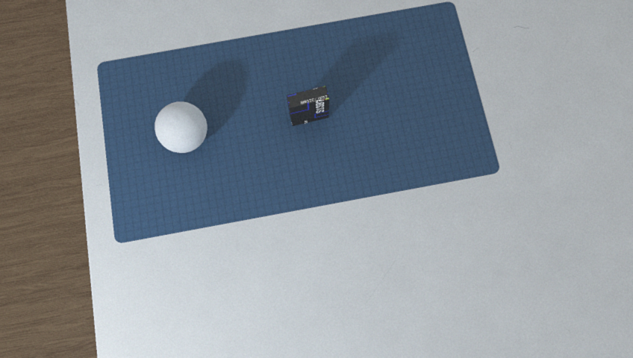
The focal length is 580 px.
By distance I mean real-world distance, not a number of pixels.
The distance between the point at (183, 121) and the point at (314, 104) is 0.141 m.
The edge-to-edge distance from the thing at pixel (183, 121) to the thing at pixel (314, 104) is 0.093 m.
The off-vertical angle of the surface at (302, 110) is 0°.
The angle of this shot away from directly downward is 14°.
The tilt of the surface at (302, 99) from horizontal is 1°.
